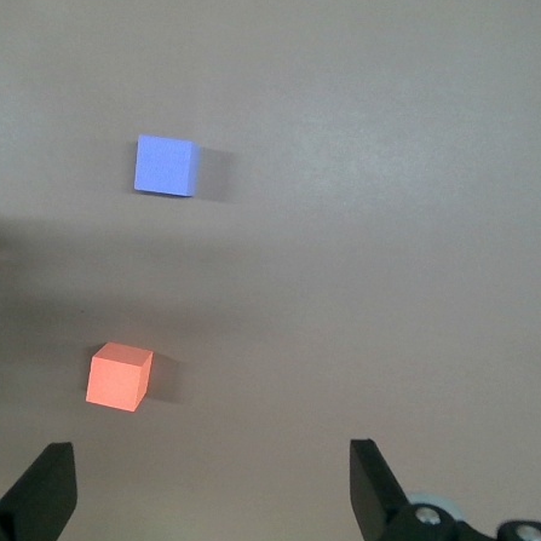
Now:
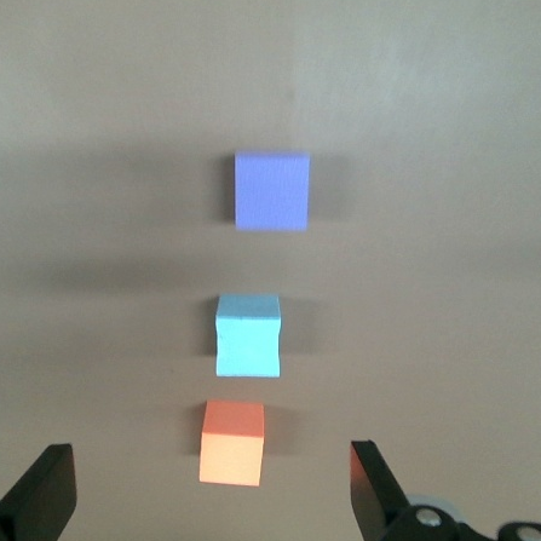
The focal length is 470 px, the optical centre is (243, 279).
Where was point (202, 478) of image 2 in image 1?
[88, 398]
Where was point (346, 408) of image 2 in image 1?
[221, 364]
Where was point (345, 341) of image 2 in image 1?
[223, 303]
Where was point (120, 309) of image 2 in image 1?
[48, 253]
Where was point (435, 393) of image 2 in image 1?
[294, 359]
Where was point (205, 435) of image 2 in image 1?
[94, 358]
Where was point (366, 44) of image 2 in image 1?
[248, 73]
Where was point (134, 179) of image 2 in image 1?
[73, 151]
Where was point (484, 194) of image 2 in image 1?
[333, 194]
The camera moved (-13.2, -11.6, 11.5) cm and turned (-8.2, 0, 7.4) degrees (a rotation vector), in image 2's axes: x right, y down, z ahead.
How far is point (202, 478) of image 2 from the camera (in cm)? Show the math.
In image 1: (88, 398)
Lens distortion: small
With the camera's turn undone = (88, 398) rotated by (8.2, 0, -7.4) degrees = (104, 347)
Disparity in y = 347 - 478 = -131 px
Pixels from centre = 347 - 279 = 68 px
Depth = (focal length · move down - pixels from centre · move ahead) / disparity = (470 · (-11.6) - 68 · 11.5) / (-131) = (-5452 - 782) / (-131) = -6234 / (-131) = 47.6 cm
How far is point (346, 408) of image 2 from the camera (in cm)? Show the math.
In image 1: (221, 364)
Lens distortion: small
With the camera's turn undone = (221, 364) rotated by (8.2, 0, -7.4) degrees = (228, 298)
Disparity in x = 228 - 346 = -118 px
Pixels from centre = 228 - 243 = -15 px
Depth = (focal length · move right - pixels from centre · move ahead) / disparity = (470 · (-13.2) - (-15) · 11.5) / (-118) = (-6204 - (-172.5)) / (-118) = -6031.5 / (-118) = 51.1 cm
